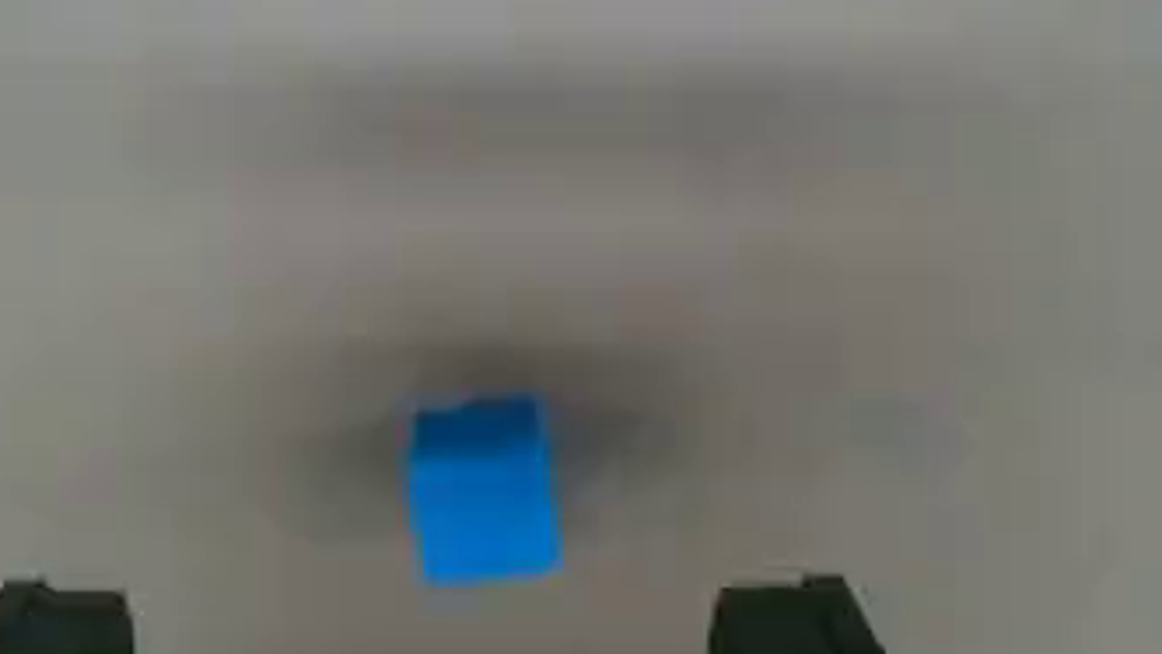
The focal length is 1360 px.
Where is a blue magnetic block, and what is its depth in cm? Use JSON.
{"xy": [481, 466], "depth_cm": 33.8}
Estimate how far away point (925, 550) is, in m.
0.385
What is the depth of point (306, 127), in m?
0.359
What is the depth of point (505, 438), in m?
0.349
